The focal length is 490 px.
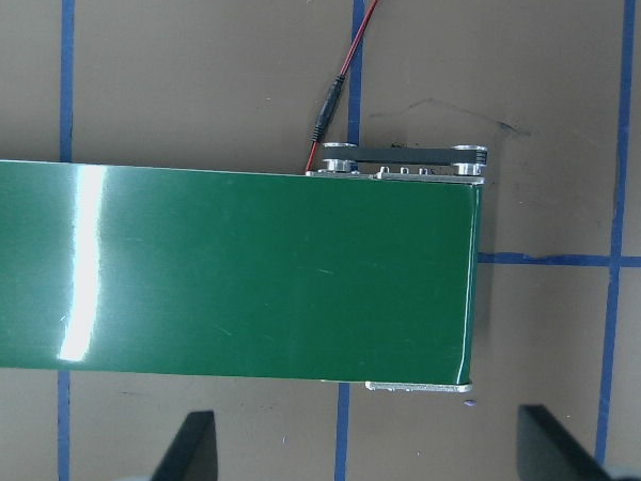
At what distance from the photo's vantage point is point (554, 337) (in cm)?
44.4

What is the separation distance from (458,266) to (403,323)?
59 millimetres

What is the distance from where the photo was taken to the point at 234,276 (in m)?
0.367

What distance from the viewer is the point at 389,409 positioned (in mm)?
445

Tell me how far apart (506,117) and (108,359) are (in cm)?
38.0

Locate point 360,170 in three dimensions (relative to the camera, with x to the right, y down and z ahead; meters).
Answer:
(0.032, -0.056, 0.391)

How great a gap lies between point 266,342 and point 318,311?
45mm

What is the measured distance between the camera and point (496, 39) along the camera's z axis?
422 mm

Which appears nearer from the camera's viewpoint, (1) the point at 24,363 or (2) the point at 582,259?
(1) the point at 24,363

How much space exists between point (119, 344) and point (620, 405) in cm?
43.9

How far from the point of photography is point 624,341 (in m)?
0.446

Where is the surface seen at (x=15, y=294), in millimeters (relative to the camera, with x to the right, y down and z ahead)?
(-225, 40, 367)

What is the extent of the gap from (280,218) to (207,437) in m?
0.238

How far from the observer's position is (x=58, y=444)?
1.444 feet

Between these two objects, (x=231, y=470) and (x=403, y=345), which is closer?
(x=403, y=345)

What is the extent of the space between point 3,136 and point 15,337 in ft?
0.564

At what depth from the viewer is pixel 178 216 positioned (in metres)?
0.363

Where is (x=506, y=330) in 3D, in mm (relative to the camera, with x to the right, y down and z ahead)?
(167, 81, 442)

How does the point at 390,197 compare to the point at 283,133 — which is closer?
the point at 390,197

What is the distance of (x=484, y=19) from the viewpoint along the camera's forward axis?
0.420 metres

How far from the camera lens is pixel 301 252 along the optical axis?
36.6 centimetres
